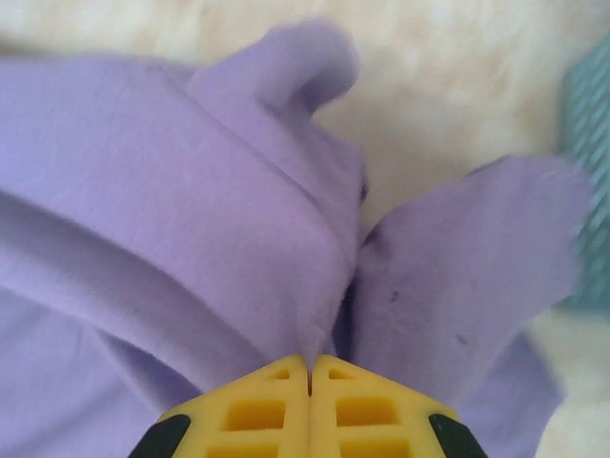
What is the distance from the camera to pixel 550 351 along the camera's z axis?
24.6 centimetres

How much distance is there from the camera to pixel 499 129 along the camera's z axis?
0.28m

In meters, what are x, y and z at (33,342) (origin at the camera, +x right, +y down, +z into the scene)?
(-0.152, 0.061, 0.207)

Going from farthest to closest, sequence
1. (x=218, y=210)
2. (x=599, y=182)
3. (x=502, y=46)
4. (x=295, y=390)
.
(x=502, y=46) > (x=599, y=182) > (x=218, y=210) > (x=295, y=390)

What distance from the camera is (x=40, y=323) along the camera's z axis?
0.687ft

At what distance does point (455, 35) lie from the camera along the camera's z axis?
0.29 meters

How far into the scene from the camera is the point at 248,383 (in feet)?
0.25

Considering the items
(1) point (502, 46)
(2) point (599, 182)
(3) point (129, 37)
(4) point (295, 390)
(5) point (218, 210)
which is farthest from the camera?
(1) point (502, 46)

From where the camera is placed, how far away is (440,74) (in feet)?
0.92

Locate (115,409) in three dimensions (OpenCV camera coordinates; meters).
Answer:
(-0.102, 0.095, 0.200)

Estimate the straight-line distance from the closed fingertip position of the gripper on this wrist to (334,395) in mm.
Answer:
24

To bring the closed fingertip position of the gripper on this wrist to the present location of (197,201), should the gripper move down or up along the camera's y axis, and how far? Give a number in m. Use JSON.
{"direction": "up", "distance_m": 0.048}

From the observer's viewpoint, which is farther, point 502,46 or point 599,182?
point 502,46

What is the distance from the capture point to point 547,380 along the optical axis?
22.3 centimetres

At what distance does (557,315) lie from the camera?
0.25m

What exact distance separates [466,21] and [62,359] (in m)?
0.37

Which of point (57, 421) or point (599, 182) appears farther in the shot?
point (599, 182)

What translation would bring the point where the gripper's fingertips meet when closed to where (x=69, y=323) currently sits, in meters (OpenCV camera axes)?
(-0.135, 0.016, 0.118)

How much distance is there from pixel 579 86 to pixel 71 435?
0.39 m

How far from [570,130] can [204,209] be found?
0.874ft

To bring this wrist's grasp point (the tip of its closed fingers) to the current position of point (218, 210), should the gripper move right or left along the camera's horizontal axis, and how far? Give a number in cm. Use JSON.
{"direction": "left", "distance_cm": 3.6}

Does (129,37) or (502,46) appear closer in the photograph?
(129,37)

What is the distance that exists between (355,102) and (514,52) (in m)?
0.14

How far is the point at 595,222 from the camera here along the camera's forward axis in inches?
8.71

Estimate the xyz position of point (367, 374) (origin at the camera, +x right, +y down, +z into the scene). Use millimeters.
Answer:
(13, 30, 79)

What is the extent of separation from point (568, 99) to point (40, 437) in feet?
1.33

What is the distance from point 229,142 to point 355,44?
0.17 metres
